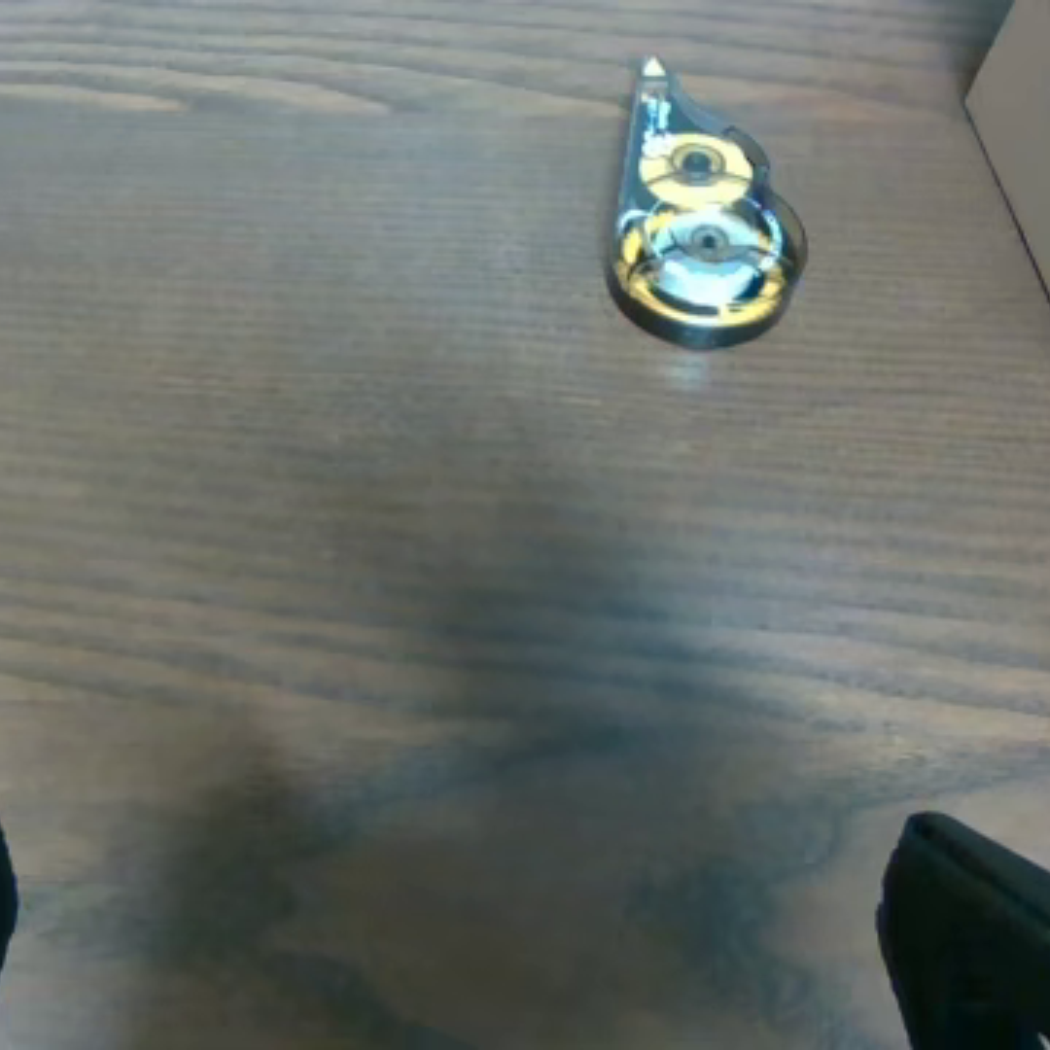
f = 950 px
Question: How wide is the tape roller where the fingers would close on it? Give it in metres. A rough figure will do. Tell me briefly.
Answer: Looks like 0.04 m.

